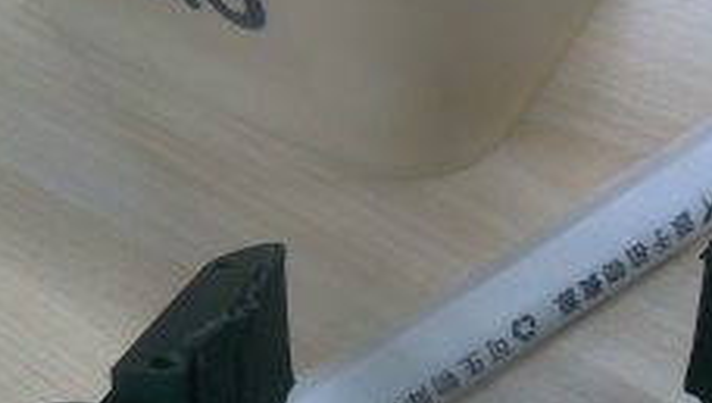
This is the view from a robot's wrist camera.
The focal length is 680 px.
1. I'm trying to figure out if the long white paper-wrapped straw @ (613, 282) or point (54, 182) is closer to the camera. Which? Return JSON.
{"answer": "long white paper-wrapped straw @ (613, 282)"}
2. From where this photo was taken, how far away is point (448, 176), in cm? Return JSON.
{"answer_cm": 15.2}
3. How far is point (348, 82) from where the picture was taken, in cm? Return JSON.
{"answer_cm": 13.0}
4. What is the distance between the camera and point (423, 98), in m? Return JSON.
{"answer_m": 0.129}
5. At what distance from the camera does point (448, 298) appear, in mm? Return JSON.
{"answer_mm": 133}
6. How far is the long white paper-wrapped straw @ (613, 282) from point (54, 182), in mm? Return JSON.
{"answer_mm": 129}
